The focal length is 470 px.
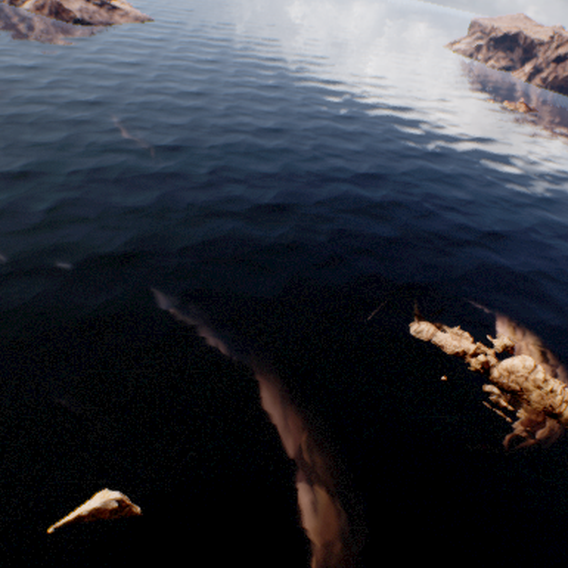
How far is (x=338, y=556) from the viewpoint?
23.5m

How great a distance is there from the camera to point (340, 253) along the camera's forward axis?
49.9 metres

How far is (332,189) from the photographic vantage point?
6339 centimetres

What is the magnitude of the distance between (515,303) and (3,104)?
7279 centimetres

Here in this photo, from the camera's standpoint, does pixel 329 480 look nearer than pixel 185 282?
Yes

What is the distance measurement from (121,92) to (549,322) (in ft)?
247

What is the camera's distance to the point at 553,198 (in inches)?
2870

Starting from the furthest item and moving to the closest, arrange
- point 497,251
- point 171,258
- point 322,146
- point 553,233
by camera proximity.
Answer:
point 322,146 → point 553,233 → point 497,251 → point 171,258

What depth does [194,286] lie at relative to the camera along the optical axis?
41.6 m

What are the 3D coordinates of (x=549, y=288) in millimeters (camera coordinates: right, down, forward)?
(28780, 555, 49730)

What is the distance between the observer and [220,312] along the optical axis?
39172 mm

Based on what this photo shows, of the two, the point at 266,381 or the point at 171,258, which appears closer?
the point at 266,381

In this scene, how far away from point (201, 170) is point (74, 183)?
15.2 metres

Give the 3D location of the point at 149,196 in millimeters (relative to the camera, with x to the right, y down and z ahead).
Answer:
(-14748, -9409, 54391)

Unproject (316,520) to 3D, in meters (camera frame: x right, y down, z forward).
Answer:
(1.81, 13.13, 25.04)

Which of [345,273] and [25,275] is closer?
[25,275]

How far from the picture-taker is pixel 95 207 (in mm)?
50741

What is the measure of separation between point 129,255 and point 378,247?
84.4 ft

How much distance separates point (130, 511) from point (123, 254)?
25547 mm

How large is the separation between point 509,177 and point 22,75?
8185 centimetres

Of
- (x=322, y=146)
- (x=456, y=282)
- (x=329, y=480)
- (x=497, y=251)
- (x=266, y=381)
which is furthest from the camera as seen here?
(x=322, y=146)

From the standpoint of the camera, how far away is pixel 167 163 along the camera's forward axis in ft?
206

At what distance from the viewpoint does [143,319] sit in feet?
122
